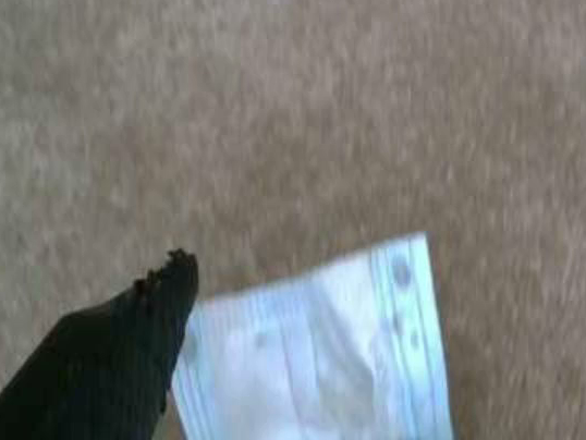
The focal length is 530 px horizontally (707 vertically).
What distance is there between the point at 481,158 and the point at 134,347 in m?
0.182

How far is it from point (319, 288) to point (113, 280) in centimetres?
8.4

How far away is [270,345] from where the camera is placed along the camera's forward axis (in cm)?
16.1

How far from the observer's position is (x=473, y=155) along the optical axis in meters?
0.234

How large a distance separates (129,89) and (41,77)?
0.115 ft

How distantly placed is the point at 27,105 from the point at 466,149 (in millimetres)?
186

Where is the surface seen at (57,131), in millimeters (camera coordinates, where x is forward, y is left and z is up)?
(232, 93, 26)

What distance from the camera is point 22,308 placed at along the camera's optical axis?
19.8 centimetres

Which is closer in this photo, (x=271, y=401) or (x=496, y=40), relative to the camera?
(x=271, y=401)

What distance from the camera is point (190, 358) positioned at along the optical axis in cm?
16.0

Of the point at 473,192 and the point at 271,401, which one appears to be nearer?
the point at 271,401

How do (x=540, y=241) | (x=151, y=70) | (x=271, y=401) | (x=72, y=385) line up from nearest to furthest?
(x=72, y=385), (x=271, y=401), (x=540, y=241), (x=151, y=70)

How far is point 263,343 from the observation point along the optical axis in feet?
0.531

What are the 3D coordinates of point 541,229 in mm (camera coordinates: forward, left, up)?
(218, -108, -3)

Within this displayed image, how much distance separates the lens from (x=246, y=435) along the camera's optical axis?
0.155 meters

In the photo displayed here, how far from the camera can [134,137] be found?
23.2 centimetres

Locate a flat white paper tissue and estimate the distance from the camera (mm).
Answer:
[361,426], 153 mm

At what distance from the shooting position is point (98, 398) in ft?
0.284
